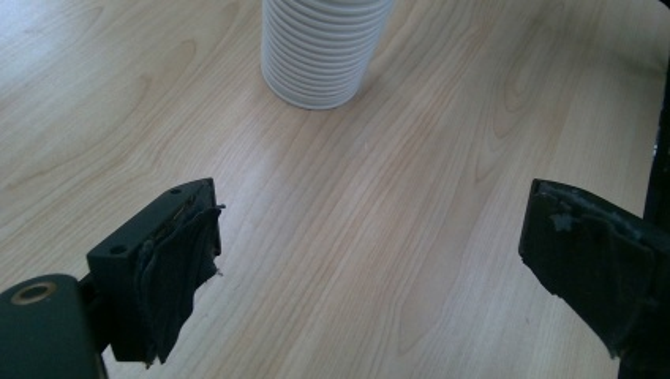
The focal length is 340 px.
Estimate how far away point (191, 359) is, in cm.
16.7
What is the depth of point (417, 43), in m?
0.28
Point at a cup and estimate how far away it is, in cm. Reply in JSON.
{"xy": [321, 33], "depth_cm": 17.8}
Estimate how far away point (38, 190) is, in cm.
18.3
